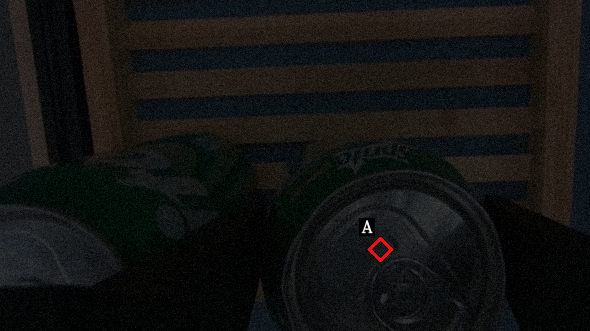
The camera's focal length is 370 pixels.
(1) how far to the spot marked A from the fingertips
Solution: About 2.9 cm straight-line.
